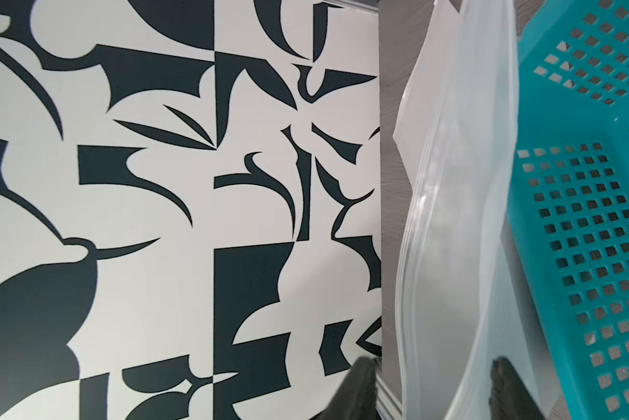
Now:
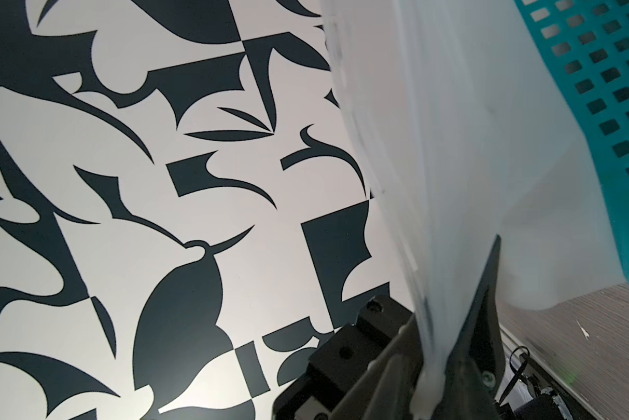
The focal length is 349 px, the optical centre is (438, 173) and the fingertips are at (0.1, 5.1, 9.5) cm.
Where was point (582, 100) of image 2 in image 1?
[547, 238]
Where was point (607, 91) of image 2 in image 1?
[563, 237]
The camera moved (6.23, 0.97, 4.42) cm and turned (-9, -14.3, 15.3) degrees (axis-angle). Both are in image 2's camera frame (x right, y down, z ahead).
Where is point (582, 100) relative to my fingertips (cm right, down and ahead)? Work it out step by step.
Same point in image 1: (547, 238)
Lens distortion: small
Corrected for the turn = (547, 238) rotated by (9, 14.3, -15.3) degrees = (658, 140)
Shift in x = 658 - 582 = 76 px
Pixels from centre = 658 - 438 = 220 px
Depth = (focal length * move right - pixels from centre * move ahead) / shift = (349 * 6.23 - 220 * 4.42) / 76 = (2174.27 - 972.4) / 76 = 1201.87 / 76 = 15.8 cm
Right of the camera ≈ 6.5 cm
Down from the camera ≈ -3.1 cm
Offset = (right, down, depth) - fingertips = (6.5, -3.1, 15.8) - (0.1, 5.1, 9.5) = (6.4, -8.2, 6.3) cm
Is that point where the fingertips would close? no
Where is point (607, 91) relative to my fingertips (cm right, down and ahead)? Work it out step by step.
Same point in image 1: (563, 237)
Lens distortion: small
Corrected for the turn = (563, 237) rotated by (9, 14.3, -15.3) degrees = (678, 135)
Shift in x = 678 - 607 = 71 px
Pixels from centre = 678 - 438 = 240 px
Depth = (focal length * move right - pixels from centre * move ahead) / shift = (349 * 6.23 - 240 * 4.42) / 71 = (2174.27 - 1060.8) / 71 = 1113.47 / 71 = 15.7 cm
Right of the camera ≈ 7.6 cm
Down from the camera ≈ -3.4 cm
Offset = (right, down, depth) - fingertips = (7.6, -3.4, 15.7) - (0.1, 5.1, 9.5) = (7.5, -8.5, 6.2) cm
Is that point where the fingertips would close? no
